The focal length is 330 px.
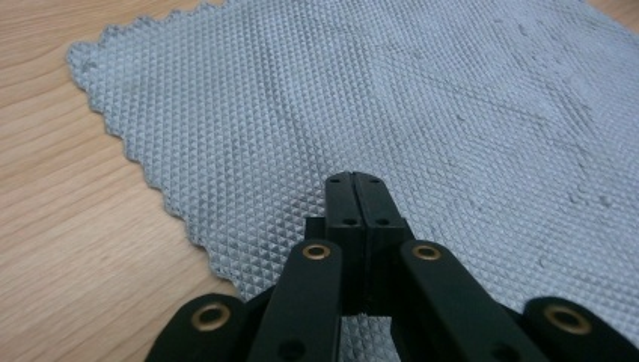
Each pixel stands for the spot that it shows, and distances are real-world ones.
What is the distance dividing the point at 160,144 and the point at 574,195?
19.6 cm

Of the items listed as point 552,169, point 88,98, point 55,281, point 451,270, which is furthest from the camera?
point 552,169

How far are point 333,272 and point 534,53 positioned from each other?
21.8 centimetres

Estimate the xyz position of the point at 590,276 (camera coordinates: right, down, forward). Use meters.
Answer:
(0.118, 0.042, 0.142)

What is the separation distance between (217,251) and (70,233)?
5.3 centimetres

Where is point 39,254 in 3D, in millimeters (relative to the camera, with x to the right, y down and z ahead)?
(-97, 25, 113)

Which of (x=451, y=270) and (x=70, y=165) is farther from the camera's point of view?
(x=70, y=165)

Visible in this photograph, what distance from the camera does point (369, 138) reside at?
0.516 feet

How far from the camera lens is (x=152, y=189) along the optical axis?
129mm

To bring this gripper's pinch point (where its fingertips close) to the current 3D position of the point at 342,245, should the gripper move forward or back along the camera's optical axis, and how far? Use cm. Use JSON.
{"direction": "back", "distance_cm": 3.5}

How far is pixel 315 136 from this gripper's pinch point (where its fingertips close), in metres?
0.047

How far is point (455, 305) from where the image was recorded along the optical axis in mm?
56

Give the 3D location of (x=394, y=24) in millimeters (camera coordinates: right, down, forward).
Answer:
(44, -93, 193)

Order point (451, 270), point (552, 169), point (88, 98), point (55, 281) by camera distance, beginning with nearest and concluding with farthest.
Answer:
point (451, 270) → point (55, 281) → point (88, 98) → point (552, 169)

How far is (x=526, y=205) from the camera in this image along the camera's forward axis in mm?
155

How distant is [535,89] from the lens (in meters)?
0.191

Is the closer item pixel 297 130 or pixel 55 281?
pixel 55 281

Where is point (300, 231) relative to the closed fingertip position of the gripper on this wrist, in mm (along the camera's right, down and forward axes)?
(-17, 12, 15)

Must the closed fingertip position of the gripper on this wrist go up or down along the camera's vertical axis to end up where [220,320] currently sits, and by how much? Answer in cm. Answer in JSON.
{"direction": "down", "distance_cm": 1.7}

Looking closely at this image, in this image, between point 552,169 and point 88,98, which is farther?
point 552,169

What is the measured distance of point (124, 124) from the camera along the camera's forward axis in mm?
138

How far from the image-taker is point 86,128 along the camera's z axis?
13.6cm

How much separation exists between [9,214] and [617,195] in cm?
26.6

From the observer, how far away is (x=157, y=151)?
0.442 feet

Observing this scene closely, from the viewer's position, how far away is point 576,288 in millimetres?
138

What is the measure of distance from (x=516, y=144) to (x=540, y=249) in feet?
0.185

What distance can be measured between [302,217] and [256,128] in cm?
4.6
